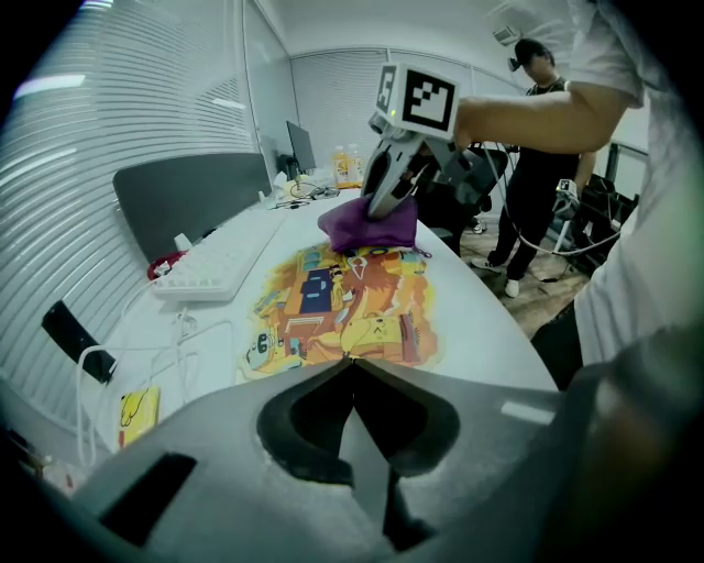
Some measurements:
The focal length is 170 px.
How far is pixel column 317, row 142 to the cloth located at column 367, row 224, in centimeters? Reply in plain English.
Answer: Pixel column 317, row 142 and the cloth located at column 367, row 224 sit about 217.6cm from each other.
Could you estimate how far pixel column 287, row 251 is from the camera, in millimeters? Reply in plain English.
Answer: Along the camera's viewing axis, pixel column 287, row 251 is 268mm out.
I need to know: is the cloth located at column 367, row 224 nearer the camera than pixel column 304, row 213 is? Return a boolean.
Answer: true
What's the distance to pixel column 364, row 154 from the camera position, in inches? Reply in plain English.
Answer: The distance between the lens and pixel column 364, row 154 is 70.8in.
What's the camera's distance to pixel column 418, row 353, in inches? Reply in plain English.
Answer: Seen from the camera, pixel column 418, row 353 lies at a depth of 4.6in.
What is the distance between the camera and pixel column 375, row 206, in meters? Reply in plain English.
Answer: Pixel column 375, row 206 appears at a camera distance of 0.204m.
